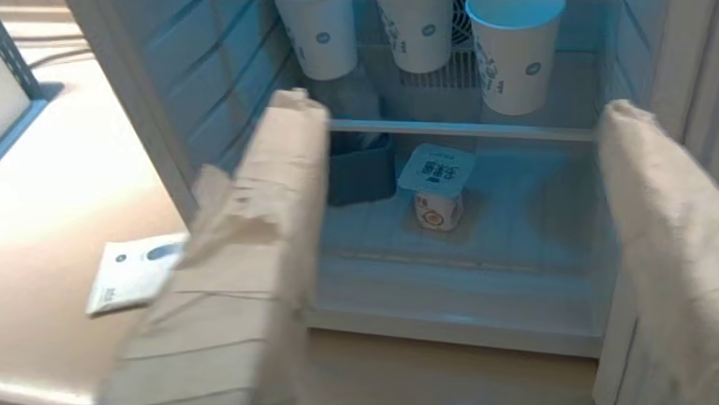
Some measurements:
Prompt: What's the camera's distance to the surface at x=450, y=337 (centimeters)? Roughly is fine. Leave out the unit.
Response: 56

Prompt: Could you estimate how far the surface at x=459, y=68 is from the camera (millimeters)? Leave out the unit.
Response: 542

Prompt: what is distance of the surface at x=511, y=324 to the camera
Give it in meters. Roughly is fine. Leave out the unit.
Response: 0.53

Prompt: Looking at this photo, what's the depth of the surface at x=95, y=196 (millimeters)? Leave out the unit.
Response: 824

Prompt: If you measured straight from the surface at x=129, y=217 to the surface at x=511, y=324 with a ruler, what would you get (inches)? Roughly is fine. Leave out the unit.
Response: 19

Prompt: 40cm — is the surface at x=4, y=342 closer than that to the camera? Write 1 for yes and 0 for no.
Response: 0

